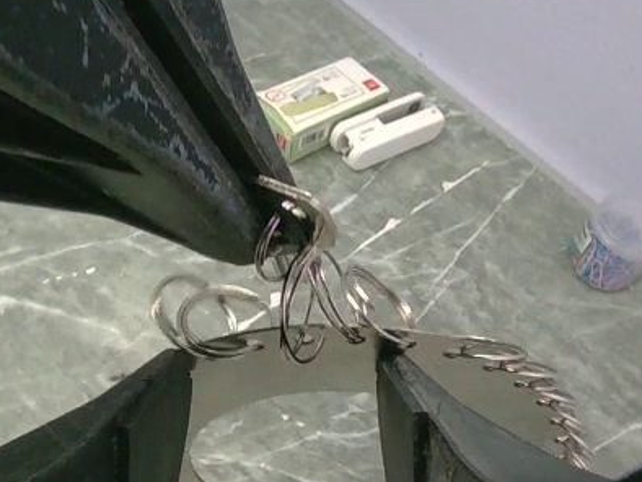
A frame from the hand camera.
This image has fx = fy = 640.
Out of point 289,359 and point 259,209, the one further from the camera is point 289,359.
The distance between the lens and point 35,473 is 7.6 cm.
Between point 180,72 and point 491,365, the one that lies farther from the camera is point 491,365.
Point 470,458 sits 8.0 cm from the camera.
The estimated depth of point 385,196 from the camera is 54.5 cm.
